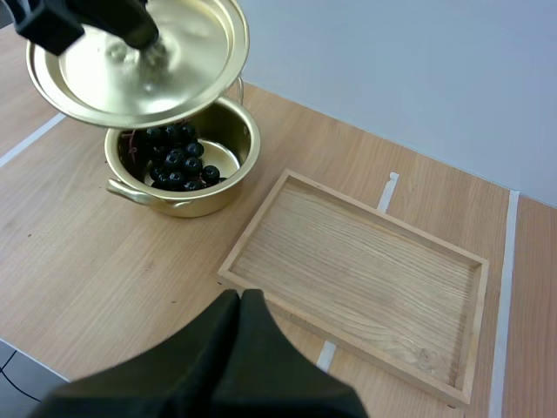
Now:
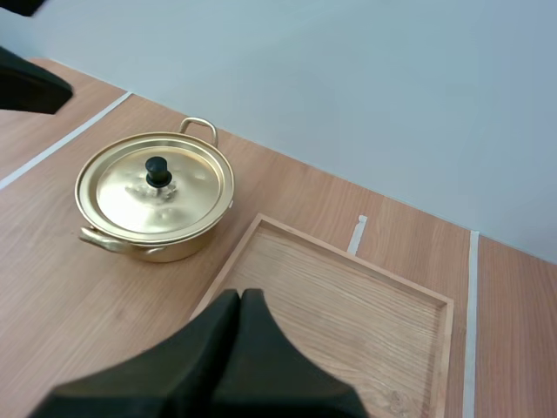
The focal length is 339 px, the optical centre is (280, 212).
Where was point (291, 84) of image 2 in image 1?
[321, 28]
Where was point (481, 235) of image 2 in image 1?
[522, 195]
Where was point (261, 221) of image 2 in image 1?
[288, 177]
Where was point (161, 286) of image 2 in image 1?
[189, 241]
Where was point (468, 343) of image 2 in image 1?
[502, 305]
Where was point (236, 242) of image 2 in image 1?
[262, 198]
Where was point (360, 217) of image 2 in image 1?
[391, 174]
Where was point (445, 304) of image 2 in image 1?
[479, 264]
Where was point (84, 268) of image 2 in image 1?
[114, 222]
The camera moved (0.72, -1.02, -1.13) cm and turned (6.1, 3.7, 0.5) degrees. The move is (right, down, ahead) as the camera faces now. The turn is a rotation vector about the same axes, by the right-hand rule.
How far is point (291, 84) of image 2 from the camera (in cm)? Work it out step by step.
Same point in image 1: (321, 28)
Lens distortion: small
Corrected for the turn = (321, 28) rotated by (-6.1, -3.7, -0.5) degrees = (296, 73)
Disparity in y = 73 - 84 = -11 px
Pixels from centre = 73 - 212 = -139 px
Depth = (focal length × move down - pixels from centre × move ahead) / disparity = (339 × (-1.02) - (-139) × (-1.13)) / (-11) = (-345.78 - 157.07) / (-11) = -502.85 / (-11) = 45.7 cm
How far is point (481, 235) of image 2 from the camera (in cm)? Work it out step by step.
Same point in image 1: (522, 195)
Lens distortion: small
Corrected for the turn = (522, 195) rotated by (-6.1, -3.7, -0.5) degrees = (490, 229)
Disparity in x = 490 - 481 = 9 px, too small to triangulate
Depth by eye ≈ 49.8 cm
